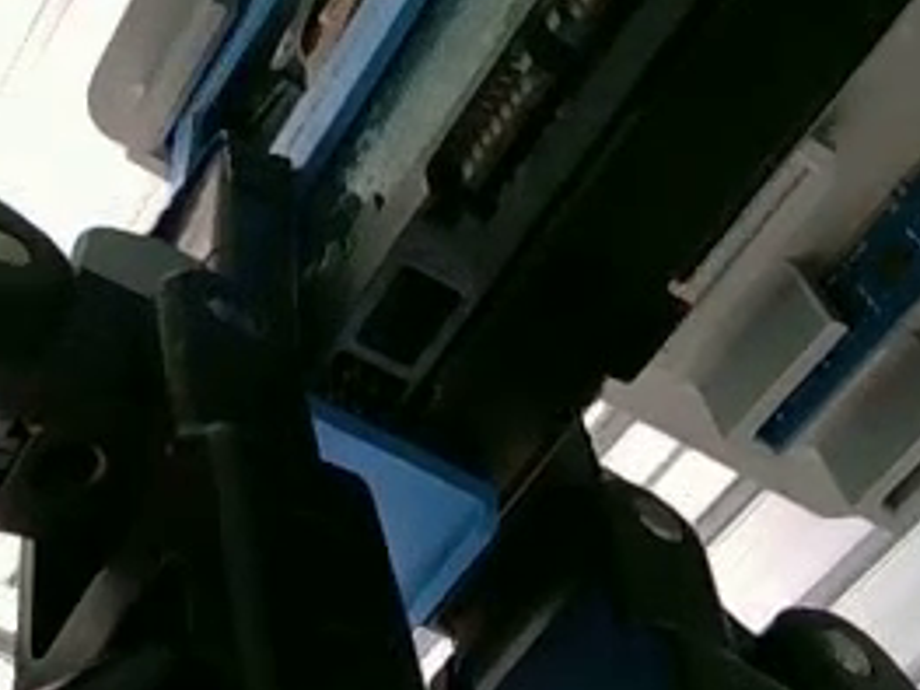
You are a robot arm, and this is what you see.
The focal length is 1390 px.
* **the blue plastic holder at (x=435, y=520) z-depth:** 4.9 inches
